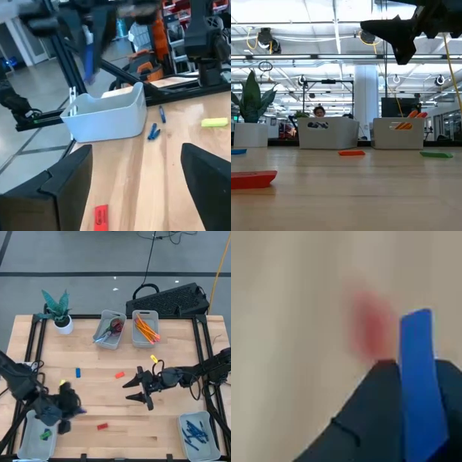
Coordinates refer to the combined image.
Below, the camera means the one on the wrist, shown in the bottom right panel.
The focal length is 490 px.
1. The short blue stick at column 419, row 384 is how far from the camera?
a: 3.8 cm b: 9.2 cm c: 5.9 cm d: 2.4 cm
b: 9.2 cm
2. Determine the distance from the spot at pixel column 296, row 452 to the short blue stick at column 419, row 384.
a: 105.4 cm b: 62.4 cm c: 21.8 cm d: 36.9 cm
c: 21.8 cm
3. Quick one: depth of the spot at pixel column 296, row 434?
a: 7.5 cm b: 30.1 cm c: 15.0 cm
b: 30.1 cm
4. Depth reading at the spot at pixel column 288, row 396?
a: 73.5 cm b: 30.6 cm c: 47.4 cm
b: 30.6 cm
